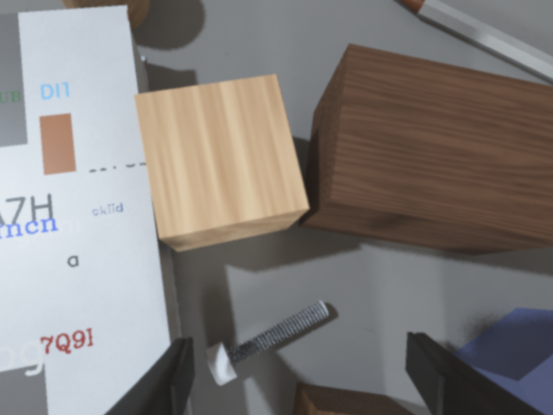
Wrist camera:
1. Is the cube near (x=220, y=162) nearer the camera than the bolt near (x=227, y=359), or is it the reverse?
The cube
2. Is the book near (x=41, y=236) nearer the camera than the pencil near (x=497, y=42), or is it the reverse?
The book
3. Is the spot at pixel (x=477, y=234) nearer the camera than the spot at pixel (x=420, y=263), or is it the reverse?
The spot at pixel (x=477, y=234)
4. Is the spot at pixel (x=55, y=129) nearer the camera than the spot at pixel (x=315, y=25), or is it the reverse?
The spot at pixel (x=55, y=129)
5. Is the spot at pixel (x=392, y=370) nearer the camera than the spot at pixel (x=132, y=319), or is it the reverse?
The spot at pixel (x=132, y=319)
